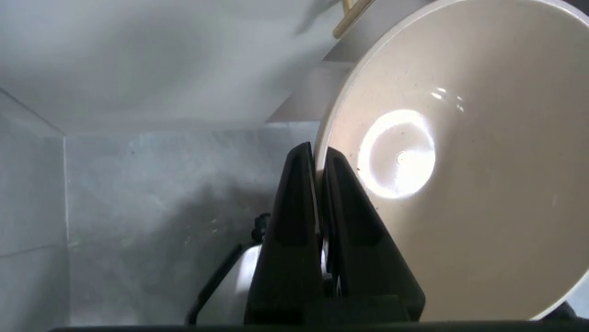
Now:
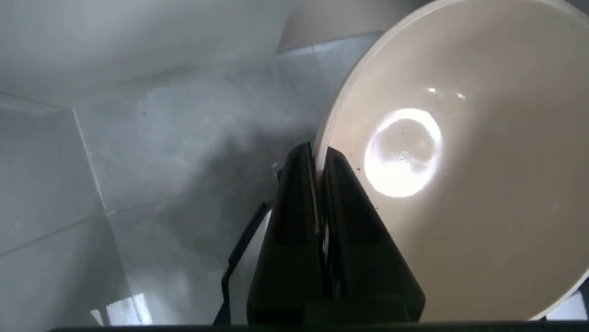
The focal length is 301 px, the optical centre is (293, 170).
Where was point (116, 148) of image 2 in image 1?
[97, 179]
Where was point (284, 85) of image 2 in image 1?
[262, 149]
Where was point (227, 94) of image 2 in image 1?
[212, 148]
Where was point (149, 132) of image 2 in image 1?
[133, 170]
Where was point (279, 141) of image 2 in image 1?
[251, 196]
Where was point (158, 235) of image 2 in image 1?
[118, 273]
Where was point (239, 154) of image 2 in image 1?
[213, 202]
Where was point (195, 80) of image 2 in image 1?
[187, 132]
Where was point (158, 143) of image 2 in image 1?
[139, 181]
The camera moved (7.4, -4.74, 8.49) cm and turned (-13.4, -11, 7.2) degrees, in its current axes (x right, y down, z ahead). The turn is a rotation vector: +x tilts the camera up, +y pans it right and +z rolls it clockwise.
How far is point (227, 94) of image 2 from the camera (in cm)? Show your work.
Same point in image 1: (212, 148)
Lens distortion: small
Without the rotation = (212, 148) rotated by (13.4, 11, -7.2) degrees = (263, 84)
Disparity in x = 263 - 227 = 36 px
Pixels from centre = 263 - 293 = -30 px
Depth = (focal length · move right - pixels from centre · move ahead) / disparity = (301 · 7.4 - (-30) · 8.49) / 36 = (2227.4 - (-254.7)) / 36 = 2482.1 / 36 = 68.9 cm
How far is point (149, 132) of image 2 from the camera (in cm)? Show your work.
Same point in image 1: (133, 170)
Lens distortion: small
Without the rotation = (133, 170) rotated by (13.4, 11, -7.2) degrees = (196, 117)
Disparity in x = 196 - 149 = 47 px
Pixels from centre = 196 - 293 = -97 px
Depth = (focal length · move right - pixels from centre · move ahead) / disparity = (301 · 7.4 - (-97) · 8.49) / 47 = (2227.4 - (-823.53)) / 47 = 3050.93 / 47 = 64.9 cm
